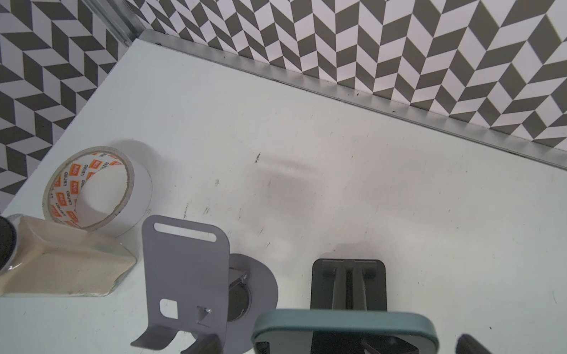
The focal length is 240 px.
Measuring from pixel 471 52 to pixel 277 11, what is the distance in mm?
208

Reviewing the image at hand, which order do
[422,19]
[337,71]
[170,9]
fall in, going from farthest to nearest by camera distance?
[170,9], [337,71], [422,19]

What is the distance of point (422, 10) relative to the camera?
21.4 cm

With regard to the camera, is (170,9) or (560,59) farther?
(170,9)

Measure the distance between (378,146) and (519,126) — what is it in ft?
0.545

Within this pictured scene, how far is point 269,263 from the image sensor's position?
0.798ft

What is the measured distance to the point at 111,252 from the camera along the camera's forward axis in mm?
247

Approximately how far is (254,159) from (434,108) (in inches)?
9.15

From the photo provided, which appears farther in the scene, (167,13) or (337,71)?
(167,13)

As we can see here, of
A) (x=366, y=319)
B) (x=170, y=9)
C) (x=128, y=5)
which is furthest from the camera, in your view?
(x=128, y=5)

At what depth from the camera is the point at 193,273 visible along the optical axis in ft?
0.546

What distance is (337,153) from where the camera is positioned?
0.280 metres

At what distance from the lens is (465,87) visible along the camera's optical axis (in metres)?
0.245

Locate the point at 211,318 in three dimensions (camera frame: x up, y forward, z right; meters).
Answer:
(-0.093, 0.169, -0.049)

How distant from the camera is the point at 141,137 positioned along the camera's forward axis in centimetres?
34.3

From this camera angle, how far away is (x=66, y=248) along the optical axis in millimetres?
214

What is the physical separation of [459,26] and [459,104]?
0.290 feet

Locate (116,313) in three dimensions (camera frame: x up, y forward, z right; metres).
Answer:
(-0.128, 0.259, -0.161)

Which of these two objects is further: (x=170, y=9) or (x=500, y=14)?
(x=170, y=9)

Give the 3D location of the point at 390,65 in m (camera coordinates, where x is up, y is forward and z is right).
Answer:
(0.120, 0.273, 0.125)

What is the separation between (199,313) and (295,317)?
114 mm

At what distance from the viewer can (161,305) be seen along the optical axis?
180 mm

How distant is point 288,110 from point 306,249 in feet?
0.549
